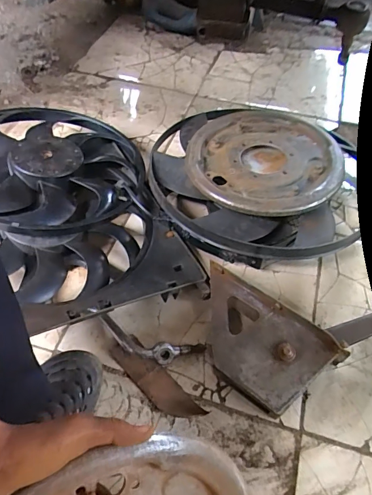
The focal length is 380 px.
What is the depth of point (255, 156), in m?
0.72
